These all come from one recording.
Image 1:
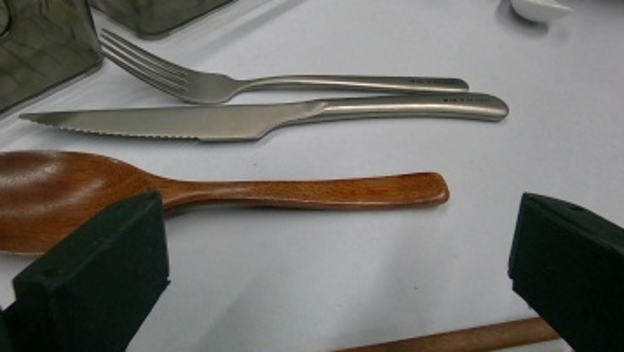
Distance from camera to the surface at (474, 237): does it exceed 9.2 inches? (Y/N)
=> N.
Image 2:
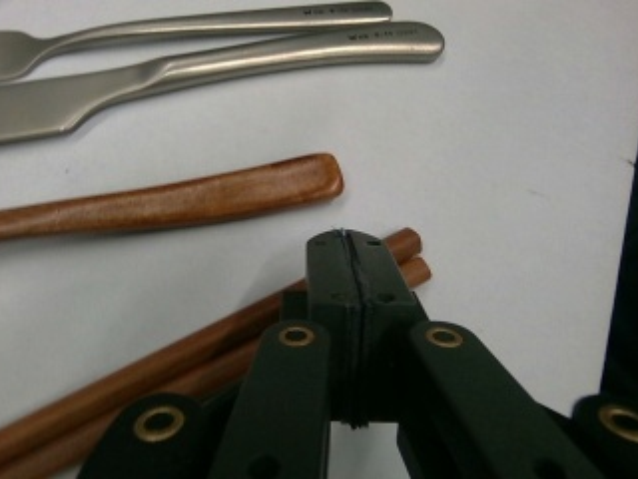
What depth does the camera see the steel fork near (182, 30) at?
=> ~5.9 inches.
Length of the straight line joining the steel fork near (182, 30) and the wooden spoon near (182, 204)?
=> ~2.8 inches.
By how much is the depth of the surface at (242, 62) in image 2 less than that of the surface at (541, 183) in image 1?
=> 1.3 inches.
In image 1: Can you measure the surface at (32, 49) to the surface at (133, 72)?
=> ~1.5 inches.
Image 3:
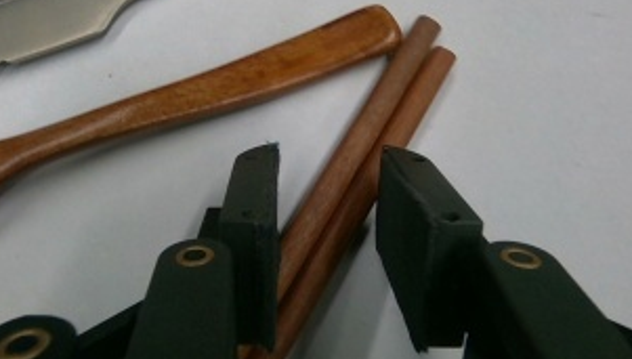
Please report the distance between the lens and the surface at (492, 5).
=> ~5.6 inches.
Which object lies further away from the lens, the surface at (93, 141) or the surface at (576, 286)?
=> The surface at (93, 141).
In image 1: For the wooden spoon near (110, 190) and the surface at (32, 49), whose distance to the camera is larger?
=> The surface at (32, 49).
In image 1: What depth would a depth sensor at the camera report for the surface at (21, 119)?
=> ~5.9 inches.
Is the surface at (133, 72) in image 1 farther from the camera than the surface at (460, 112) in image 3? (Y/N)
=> Y.
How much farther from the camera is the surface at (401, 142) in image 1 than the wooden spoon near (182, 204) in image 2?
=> 2.6 inches.
